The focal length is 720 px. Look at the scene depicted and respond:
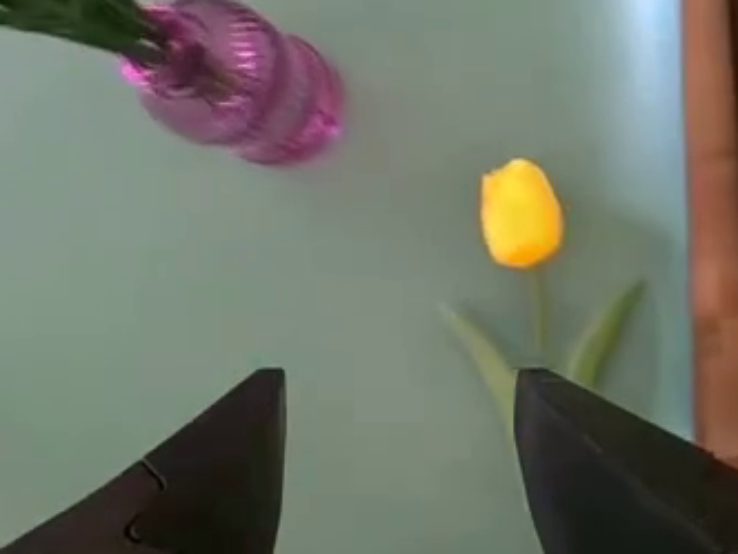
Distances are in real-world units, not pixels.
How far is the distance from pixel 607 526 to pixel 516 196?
0.239 metres

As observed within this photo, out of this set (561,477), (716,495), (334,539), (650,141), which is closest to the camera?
(716,495)

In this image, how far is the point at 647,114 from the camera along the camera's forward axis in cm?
31.4

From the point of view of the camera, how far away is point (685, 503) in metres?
0.067

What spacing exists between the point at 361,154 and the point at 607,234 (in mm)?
119

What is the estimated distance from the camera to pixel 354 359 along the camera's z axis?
1.164 feet

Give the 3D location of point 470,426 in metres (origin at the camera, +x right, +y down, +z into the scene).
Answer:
(0.048, 0.071, 0.344)

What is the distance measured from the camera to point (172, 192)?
0.371 meters

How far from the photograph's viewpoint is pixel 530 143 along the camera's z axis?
328 mm

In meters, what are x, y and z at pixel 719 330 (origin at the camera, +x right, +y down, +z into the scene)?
(0.149, 0.023, 0.309)

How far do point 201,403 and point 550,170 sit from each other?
21.0 cm

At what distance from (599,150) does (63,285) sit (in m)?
0.284

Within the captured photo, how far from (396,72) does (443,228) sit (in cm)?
7.6

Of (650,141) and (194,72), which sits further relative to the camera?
(650,141)

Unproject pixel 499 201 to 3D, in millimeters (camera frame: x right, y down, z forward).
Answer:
(55, -32, 310)

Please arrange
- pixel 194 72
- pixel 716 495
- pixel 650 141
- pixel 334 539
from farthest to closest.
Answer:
pixel 334 539 → pixel 650 141 → pixel 194 72 → pixel 716 495

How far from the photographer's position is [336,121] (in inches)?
13.69

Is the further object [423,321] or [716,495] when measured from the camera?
[423,321]

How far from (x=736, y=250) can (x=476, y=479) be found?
0.505 feet

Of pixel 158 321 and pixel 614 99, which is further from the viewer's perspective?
pixel 158 321

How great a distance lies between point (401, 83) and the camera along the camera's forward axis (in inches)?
13.37

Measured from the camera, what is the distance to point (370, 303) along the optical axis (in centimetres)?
35.1

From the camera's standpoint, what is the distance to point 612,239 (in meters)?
0.321
